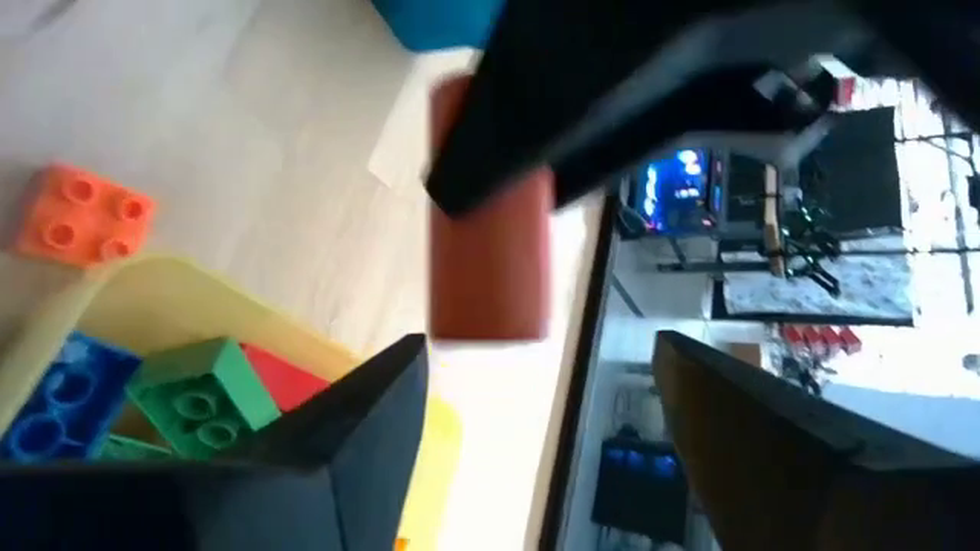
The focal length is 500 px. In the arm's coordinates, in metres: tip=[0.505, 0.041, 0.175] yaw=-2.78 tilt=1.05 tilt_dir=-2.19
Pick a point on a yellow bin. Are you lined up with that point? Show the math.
Yellow bin: at (230, 299)
Spot straight below the gripper: (241, 354)
Error right in the image ≈ 0.005 m (measured in the arm's xy plane; from this camera angle, the point appears left of the landing spot)
Error up in the image ≈ 0.021 m
Image right, in the arm's axes = (cos(yaw), sin(yaw)) = (cos(-2.78), sin(-2.78)) = (-0.935, -0.354)
Image up, in the arm's axes = (-sin(yaw), cos(yaw)) = (0.354, -0.935)
Move = error right * image right + error up * image up = 0.005 * (-0.935, -0.354) + 0.021 * (0.354, -0.935) = (0.003, -0.021) m
Goal = tip + move = (0.505, 0.041) + (0.003, -0.021) = (0.508, 0.020) m
Distance to move = sqrt(0.003^2 + (-0.021)^2) = 0.021 m
Lined up (within 0.02 m)? 0.021 >= 0.02, so no
